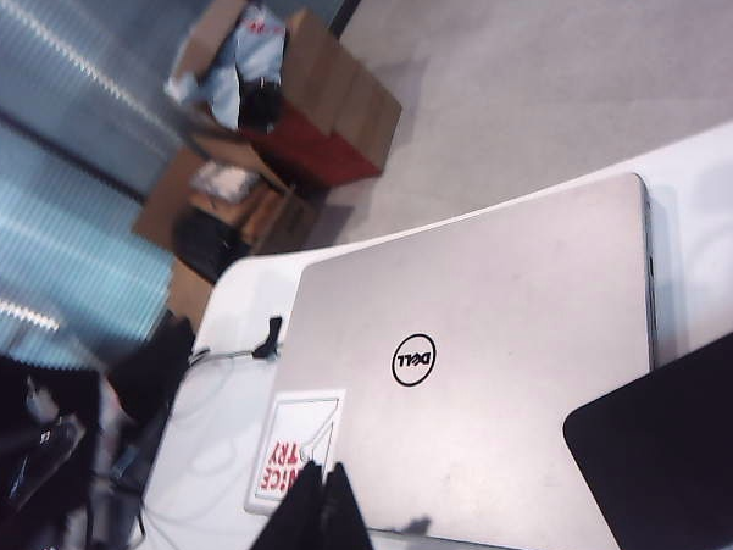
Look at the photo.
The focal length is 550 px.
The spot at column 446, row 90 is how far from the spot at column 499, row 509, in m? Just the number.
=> 1.65
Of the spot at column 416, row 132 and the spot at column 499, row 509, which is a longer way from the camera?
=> spot at column 416, row 132
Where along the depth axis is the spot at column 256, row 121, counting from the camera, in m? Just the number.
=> 1.55
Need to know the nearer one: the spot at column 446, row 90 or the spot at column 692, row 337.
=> spot at column 692, row 337
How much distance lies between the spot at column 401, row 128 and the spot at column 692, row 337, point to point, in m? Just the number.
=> 1.65
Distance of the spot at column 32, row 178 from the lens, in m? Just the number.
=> 2.01
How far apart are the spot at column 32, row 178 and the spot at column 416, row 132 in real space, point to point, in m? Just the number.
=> 1.38
